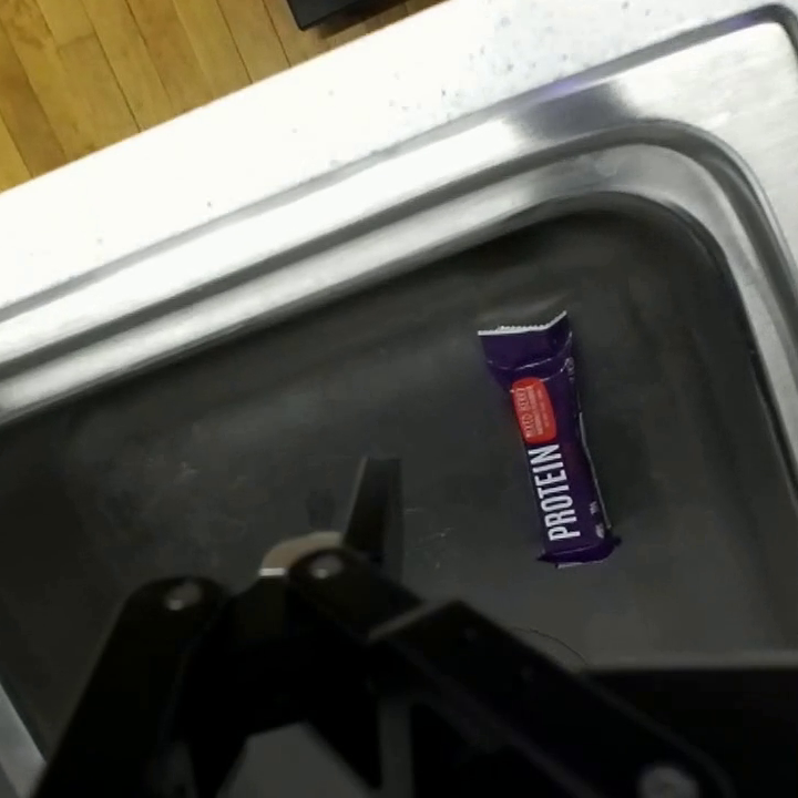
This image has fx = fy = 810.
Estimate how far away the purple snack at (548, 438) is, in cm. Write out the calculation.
Real size ≈ 13.9 cm
Edges: (523, 325), (577, 562)
Size in the image = √((577 - 523)² + (562 - 325)²) = 243 px
Depth = focal length · real size / size in the image = 810 · 13.9 / 243 = 46.3 cm
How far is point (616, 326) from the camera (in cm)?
43.4
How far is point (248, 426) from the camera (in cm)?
46.2
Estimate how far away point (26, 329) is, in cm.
31.9
